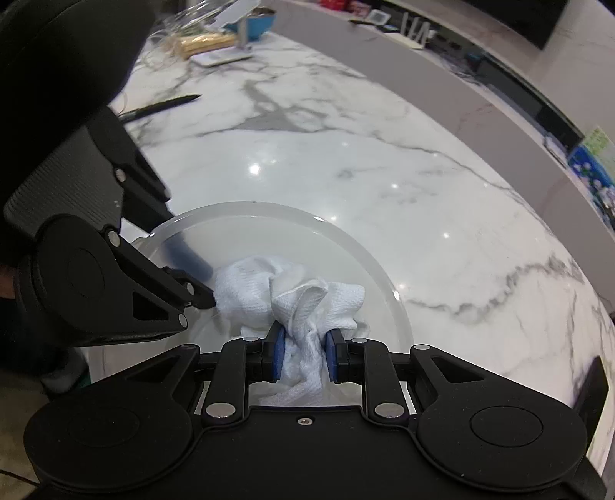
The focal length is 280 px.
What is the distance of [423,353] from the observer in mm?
82

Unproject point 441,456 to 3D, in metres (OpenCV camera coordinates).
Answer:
(0.025, 0.037, 0.039)

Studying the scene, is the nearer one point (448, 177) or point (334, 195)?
point (334, 195)

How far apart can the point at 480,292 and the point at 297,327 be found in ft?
0.738

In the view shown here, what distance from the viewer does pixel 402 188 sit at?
0.302 meters

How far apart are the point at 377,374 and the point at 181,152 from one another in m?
0.282

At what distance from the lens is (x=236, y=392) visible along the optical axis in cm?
6.2

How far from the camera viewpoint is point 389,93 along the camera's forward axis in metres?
0.445

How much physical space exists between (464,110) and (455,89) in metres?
0.110

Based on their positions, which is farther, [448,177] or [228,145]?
[448,177]

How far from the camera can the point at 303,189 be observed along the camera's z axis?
0.268m

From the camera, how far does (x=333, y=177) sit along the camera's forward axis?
0.286m

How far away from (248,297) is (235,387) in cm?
6.4

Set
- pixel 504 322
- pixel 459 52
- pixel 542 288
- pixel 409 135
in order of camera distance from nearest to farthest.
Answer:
pixel 504 322, pixel 542 288, pixel 409 135, pixel 459 52

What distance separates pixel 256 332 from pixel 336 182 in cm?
20.0

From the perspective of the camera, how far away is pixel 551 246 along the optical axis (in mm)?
330

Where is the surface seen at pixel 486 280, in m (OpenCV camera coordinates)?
(0.190, 0.024, 0.260)

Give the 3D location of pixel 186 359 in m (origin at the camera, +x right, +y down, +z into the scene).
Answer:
(-0.035, 0.030, 0.076)

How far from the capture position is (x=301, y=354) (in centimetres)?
11.2

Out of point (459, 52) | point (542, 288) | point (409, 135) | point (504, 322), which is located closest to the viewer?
point (504, 322)

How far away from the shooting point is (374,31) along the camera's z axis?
43.22 inches

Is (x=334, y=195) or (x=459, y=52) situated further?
(x=459, y=52)

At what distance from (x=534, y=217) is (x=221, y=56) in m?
0.591
